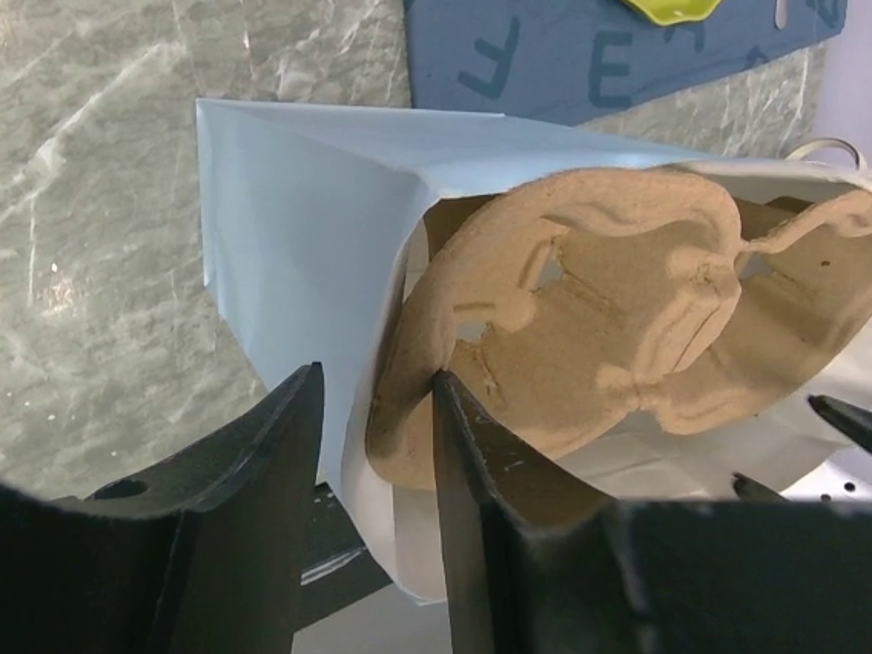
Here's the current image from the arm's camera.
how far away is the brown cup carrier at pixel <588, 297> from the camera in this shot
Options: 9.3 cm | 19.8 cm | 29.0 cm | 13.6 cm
19.8 cm
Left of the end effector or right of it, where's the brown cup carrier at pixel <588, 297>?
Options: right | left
right
